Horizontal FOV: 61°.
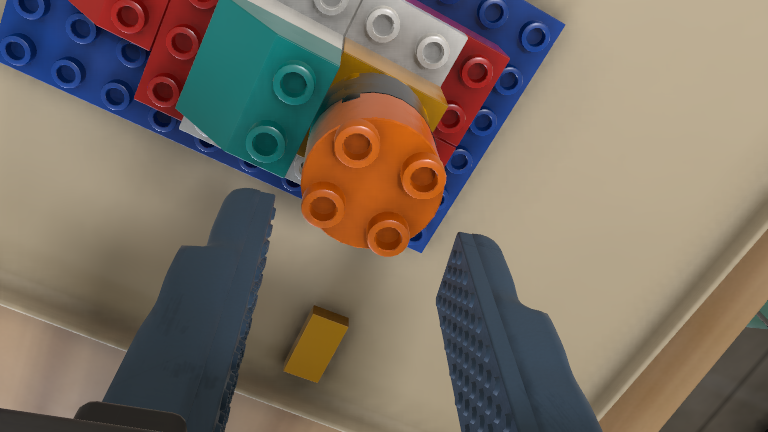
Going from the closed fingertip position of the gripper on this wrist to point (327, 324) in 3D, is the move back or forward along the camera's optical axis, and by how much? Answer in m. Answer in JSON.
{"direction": "forward", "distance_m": 0.106}

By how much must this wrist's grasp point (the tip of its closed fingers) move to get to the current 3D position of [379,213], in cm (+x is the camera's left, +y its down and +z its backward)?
(-0.5, -0.8, 0.7)

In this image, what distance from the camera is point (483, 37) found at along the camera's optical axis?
0.690 ft

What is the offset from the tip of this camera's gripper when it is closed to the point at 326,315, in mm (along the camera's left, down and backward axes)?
(17, 32, -107)

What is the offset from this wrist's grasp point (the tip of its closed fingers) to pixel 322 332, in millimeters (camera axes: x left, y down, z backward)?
(19, 39, -108)

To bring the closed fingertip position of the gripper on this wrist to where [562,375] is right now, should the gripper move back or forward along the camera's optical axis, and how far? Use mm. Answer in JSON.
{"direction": "back", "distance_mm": 44}

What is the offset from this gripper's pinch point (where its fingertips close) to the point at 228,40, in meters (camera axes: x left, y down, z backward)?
(0.031, -0.049, -0.001)

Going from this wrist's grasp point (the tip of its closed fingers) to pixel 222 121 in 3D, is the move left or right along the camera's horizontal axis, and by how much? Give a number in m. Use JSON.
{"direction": "left", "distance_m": 0.033}

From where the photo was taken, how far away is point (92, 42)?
207 millimetres

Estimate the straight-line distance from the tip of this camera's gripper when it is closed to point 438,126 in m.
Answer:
0.06

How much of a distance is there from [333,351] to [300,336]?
1.5 cm

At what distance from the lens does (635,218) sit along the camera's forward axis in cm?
25.0

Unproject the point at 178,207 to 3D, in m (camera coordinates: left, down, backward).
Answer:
(0.076, -0.003, -0.241)

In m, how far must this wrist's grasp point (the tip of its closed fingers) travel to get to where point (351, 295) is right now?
0.11

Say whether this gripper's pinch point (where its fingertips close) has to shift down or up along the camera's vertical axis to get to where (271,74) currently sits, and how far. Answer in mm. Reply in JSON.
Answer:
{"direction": "up", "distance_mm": 40}

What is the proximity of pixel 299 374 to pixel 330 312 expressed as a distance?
3.1 cm

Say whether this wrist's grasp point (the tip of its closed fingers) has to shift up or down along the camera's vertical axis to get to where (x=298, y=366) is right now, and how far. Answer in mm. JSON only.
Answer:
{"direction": "down", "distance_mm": 54}

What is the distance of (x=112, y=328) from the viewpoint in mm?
258

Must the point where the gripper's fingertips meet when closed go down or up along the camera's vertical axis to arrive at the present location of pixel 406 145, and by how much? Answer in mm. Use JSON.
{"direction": "up", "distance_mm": 23}

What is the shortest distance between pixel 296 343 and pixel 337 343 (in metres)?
0.02
